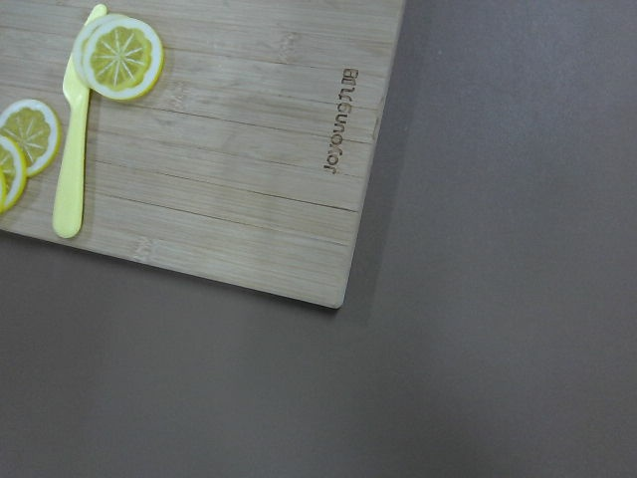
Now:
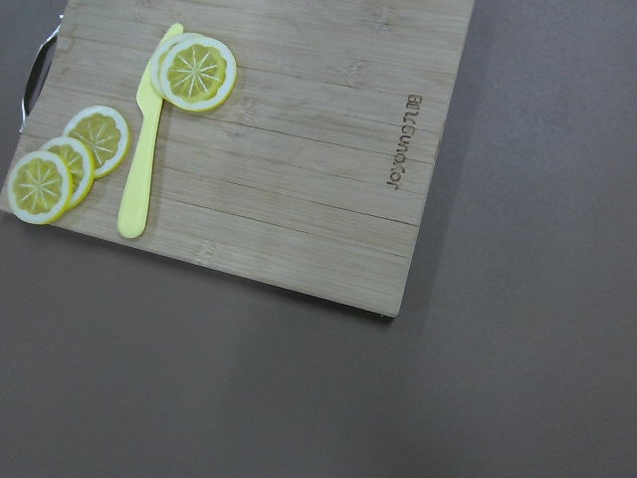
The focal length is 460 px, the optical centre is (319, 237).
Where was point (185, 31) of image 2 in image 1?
[109, 12]
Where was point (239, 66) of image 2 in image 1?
[166, 47]
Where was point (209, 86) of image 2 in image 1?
[135, 71]
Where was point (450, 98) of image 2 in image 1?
[388, 69]
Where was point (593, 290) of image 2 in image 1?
[545, 270]
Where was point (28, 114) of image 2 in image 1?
out of view
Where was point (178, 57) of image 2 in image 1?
[101, 42]
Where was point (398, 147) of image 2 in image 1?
[335, 128]
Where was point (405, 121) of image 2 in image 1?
[341, 99]
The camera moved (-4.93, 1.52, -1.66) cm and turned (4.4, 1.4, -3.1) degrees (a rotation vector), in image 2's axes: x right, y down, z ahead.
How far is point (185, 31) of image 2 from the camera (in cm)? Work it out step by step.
Same point in image 1: (109, 12)
Lens distortion: small
Corrected for the turn = (109, 12) rotated by (-4.4, -1.4, 3.1) degrees = (114, 41)
Parallax in x = 114 - 185 = -71 px
Pixels from centre = 114 - 319 = -205 px
Depth = (focal length * move right - pixels from centre * move ahead) / parallax = (460 * (-4.93) - (-205) * (-1.66)) / (-71) = (-2267.8 - 340.3) / (-71) = -2608.1 / (-71) = 36.7 cm
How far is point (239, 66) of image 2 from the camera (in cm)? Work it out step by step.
Same point in image 1: (166, 47)
Lens distortion: small
Corrected for the turn = (166, 47) rotated by (-4.4, -1.4, 3.1) degrees = (167, 78)
Parallax in x = 167 - 239 = -72 px
Pixels from centre = 167 - 319 = -152 px
Depth = (focal length * move right - pixels from centre * move ahead) / parallax = (460 * (-4.93) - (-152) * (-1.66)) / (-72) = (-2267.8 - 252.32) / (-72) = -2520.12 / (-72) = 35.0 cm
